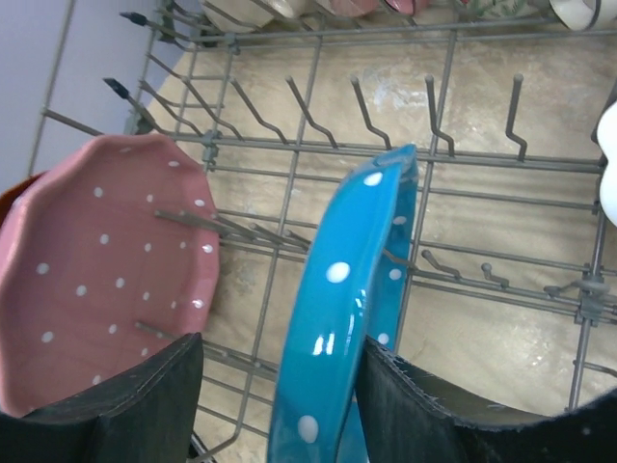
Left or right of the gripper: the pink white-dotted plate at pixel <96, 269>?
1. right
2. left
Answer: 2
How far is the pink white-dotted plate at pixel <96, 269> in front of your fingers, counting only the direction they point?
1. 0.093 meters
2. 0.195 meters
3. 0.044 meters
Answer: 1
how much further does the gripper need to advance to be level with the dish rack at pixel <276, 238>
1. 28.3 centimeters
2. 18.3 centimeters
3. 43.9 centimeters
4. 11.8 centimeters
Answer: 2
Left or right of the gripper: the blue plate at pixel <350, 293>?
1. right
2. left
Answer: 1
